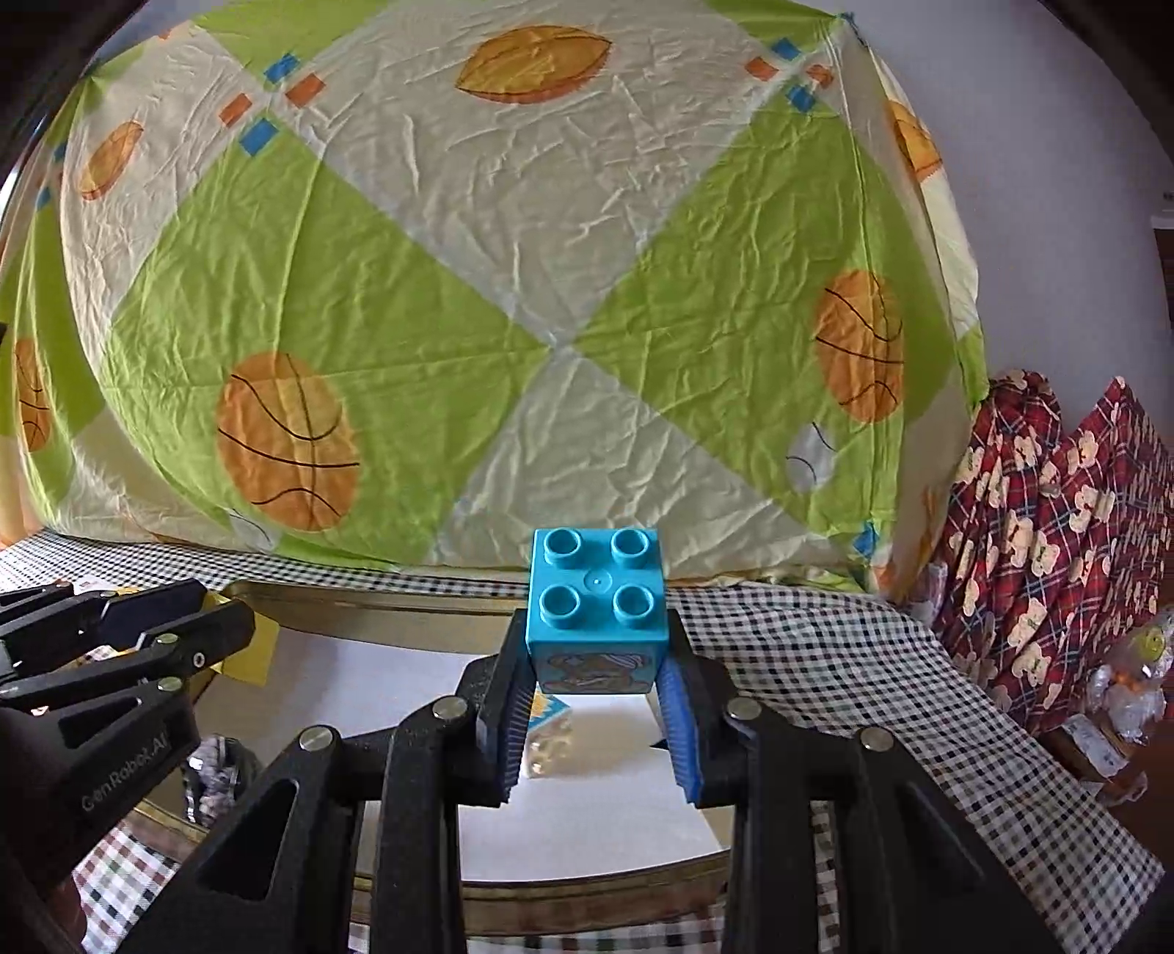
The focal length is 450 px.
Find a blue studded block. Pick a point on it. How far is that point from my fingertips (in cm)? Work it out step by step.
Where the fingertips would meet: pixel (595, 629), depth ~ 12.9 cm
Blue studded block: pixel (596, 612), depth ~ 9.9 cm
Forward = object depth - fingertip depth = 9.9 - 12.9 = -3.0 cm
Right of the fingertips ~ 0.0 cm
Down from the fingertips ~ -1.3 cm
Distance = sqrt(forward**2 + right**2 + down**2) = sqrt((-3.0)**2 + 0.0**2 + (-1.3)**2) = 3.3 cm
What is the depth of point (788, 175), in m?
0.33
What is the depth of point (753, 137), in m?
0.32
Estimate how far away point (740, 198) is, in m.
0.33
